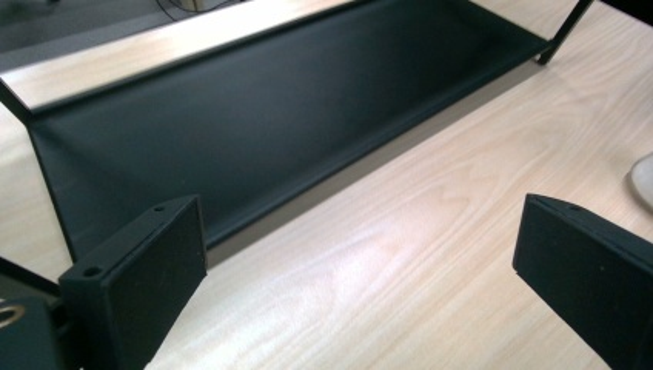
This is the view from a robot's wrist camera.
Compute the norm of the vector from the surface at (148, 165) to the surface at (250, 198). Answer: 9 cm
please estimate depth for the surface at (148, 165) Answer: 26 cm
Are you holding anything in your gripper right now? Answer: No, my gripper's fingers are open with nothing between them.
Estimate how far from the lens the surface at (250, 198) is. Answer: 25 cm
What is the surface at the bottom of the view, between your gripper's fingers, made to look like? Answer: It looks like pale wood with a visible grain.
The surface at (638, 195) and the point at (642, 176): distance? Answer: 2 cm
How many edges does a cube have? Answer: A cube has twelve edges.
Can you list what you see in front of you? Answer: A black tray-like shelf, a light wood-grain tabletop, part of a white object, a dark cable and black gripper fingers.
